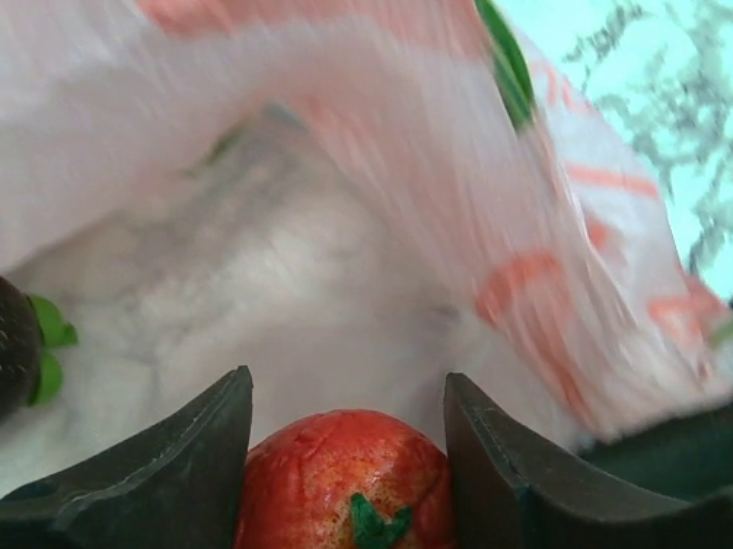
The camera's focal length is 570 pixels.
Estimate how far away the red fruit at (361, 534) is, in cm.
12.3
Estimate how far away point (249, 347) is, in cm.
26.3
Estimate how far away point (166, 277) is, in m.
0.253
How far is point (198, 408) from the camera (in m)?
0.116
